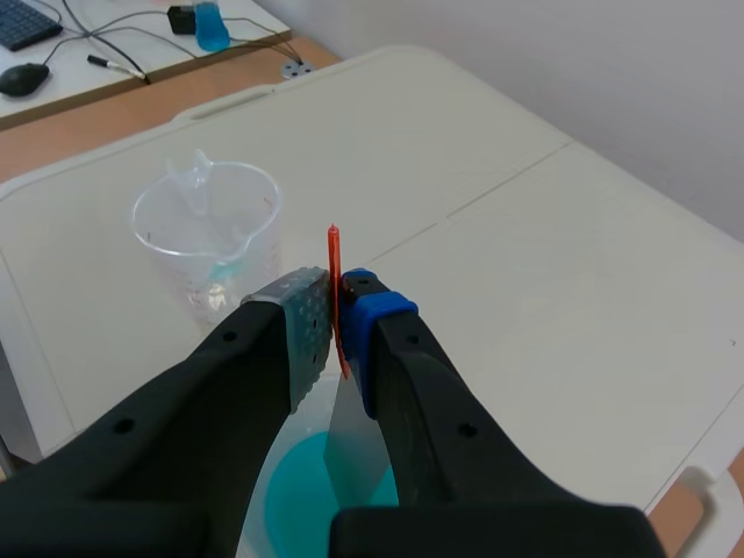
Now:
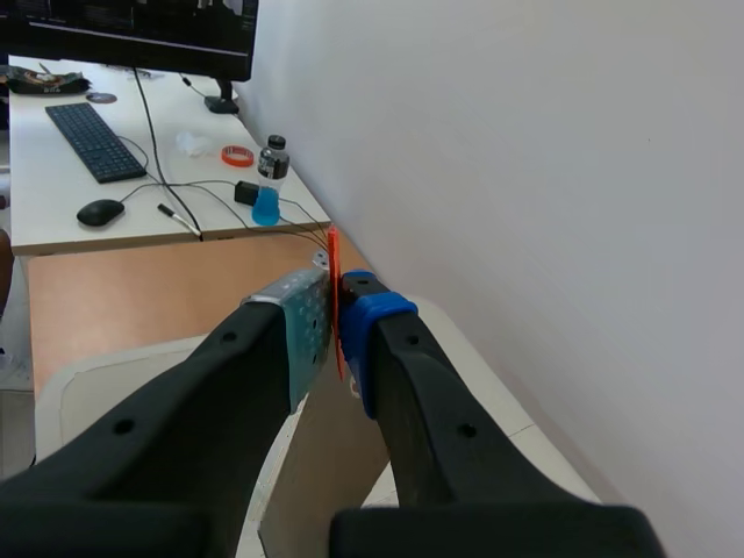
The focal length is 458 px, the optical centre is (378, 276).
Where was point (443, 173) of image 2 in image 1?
out of view
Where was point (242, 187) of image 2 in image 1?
[177, 17]
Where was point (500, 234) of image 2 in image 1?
out of view
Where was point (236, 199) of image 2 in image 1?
[174, 31]
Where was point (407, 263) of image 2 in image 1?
[385, 39]
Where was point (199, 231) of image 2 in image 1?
[143, 74]
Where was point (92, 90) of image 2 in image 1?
out of view
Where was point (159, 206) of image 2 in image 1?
[89, 58]
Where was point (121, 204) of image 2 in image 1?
[44, 66]
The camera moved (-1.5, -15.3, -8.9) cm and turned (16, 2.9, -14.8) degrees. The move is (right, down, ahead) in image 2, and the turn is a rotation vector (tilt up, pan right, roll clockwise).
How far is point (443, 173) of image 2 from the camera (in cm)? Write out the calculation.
Match in image 1: out of view, so can't triangulate
Estimated depth ~ 88.4 cm
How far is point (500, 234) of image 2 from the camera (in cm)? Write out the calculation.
Match in image 1: out of view, so can't triangulate
Estimated depth ~ 78.8 cm
